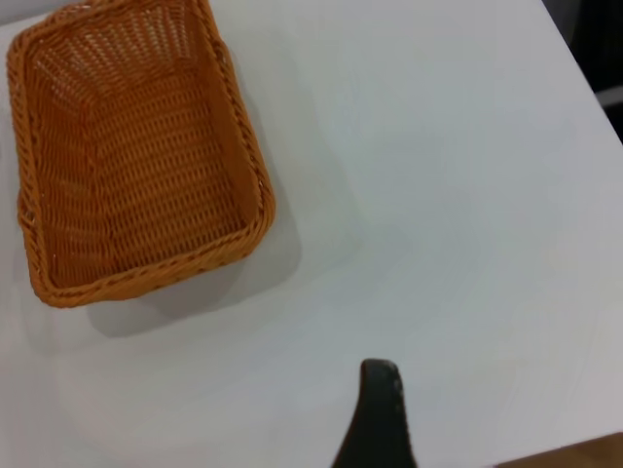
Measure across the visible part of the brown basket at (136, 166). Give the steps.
Real span ≈ 19.8 cm
Edge pixels: (18, 178), (243, 106)
Span in the image = sqrt((243 - 18)^2 + (178 - 106)^2) = 236 px
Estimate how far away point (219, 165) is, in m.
0.581
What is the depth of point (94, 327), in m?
0.531
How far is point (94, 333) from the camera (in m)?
0.528
